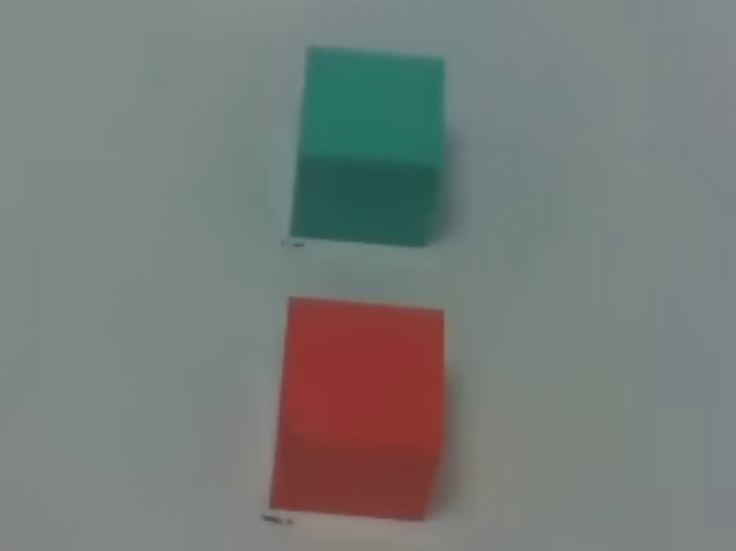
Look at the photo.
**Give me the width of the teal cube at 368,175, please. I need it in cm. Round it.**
4cm

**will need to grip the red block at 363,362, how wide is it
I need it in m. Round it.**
0.04m

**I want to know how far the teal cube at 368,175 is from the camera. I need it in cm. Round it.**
42cm

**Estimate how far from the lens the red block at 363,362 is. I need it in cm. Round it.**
37cm

